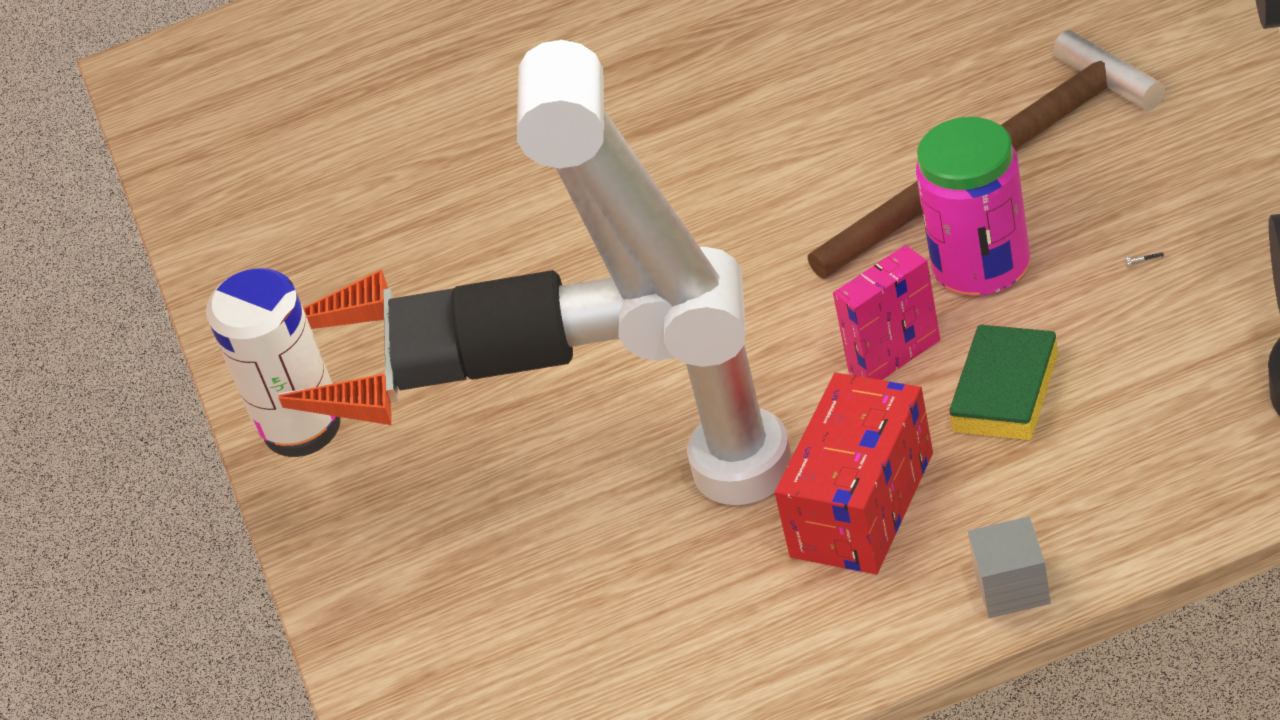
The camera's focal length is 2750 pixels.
### From the viewpoint of this shot, is the block near (x=1009, y=567) under 1 m away?
(a) Yes
(b) No
(b)

### Please tell me the depth of the box near (x=887, y=315) as seen from the camera.
(a) 2.14 m
(b) 1.06 m
(a)

### Report the depth value at the sponge near (x=1004, y=382).
(a) 2.11 m
(b) 1.11 m
(c) 4.01 m
(d) 0.59 m
(a)

### Say the depth of the spot at pixel (x=248, y=50).
(a) 2.66 m
(b) 1.54 m
(a)

### How far does the camera sit from the spot at pixel (x=954, y=195)?
(a) 0.63 m
(b) 1.16 m
(c) 2.14 m
(c)

